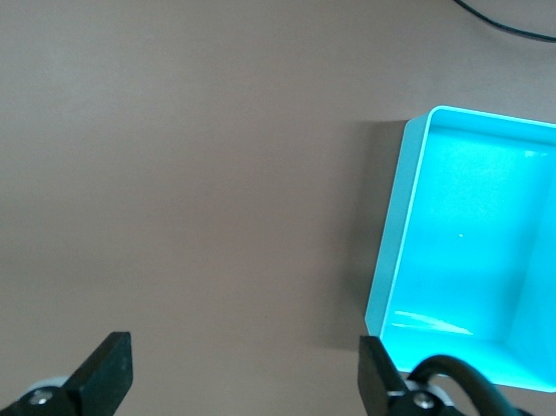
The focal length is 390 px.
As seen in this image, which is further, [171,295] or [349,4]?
[171,295]

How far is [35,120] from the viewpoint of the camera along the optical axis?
1.687ft

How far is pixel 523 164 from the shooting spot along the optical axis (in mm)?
537

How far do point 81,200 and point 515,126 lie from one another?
0.57 m

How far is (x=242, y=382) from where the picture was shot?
0.59m

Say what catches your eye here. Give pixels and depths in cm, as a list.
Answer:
- blue box [403,209]: 46.8 cm

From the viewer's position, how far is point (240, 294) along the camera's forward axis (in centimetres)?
56.3

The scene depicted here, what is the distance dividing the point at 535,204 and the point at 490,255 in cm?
9.4

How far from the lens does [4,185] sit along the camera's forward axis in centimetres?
52.9

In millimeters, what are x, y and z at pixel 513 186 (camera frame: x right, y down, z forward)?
(330, -30, 542)

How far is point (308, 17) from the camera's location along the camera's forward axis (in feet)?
1.63

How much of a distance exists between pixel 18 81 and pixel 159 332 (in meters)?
0.40

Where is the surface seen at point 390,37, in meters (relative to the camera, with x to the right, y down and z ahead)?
(0.147, -0.225, 0.504)

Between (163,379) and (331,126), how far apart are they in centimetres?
44.8

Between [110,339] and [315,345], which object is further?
[315,345]

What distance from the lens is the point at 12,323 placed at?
56.6 cm

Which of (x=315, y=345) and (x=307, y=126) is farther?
(x=315, y=345)

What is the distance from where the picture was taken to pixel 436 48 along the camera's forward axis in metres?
0.51
